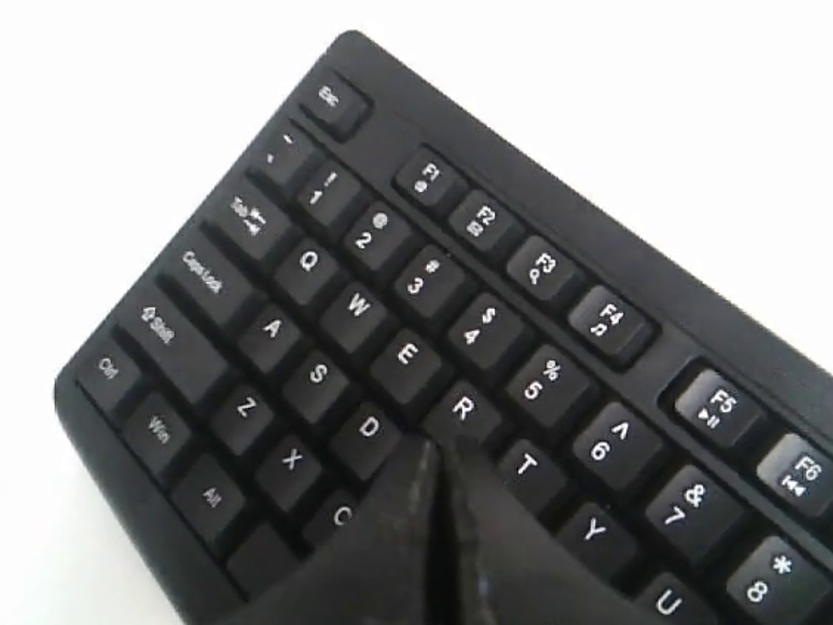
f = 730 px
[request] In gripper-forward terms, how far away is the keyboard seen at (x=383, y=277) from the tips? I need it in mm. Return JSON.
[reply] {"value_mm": 73}
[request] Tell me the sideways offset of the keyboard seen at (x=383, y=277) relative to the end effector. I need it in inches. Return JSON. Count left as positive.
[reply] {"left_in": 0.5}
